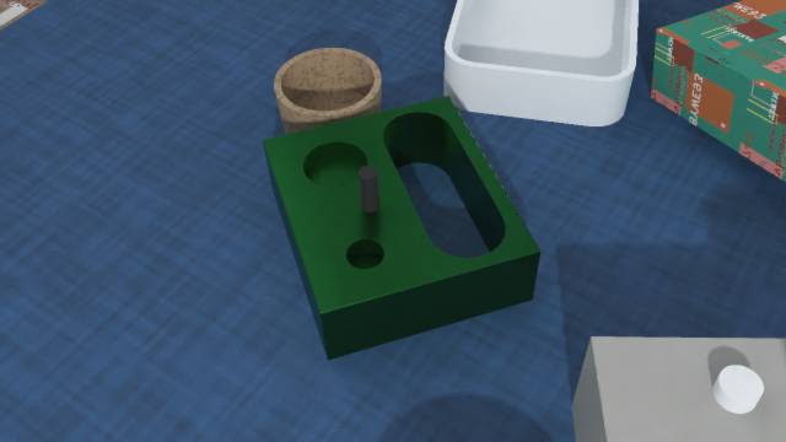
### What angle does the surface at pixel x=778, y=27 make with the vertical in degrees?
78°

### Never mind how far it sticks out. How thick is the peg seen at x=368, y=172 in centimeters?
0.9 cm

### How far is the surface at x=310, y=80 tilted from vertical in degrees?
3°

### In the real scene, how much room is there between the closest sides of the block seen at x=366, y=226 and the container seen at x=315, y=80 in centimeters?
0.9 cm

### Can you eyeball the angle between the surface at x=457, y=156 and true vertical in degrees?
0°

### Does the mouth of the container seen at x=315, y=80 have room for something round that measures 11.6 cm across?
Nope

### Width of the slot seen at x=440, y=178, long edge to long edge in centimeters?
3.8 cm

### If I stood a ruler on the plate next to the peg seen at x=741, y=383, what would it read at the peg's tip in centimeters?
0.8 cm

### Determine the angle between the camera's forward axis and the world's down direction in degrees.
42°

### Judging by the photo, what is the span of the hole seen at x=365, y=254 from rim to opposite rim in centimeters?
1.8 cm

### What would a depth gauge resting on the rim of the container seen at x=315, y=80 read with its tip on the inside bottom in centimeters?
2.7 cm

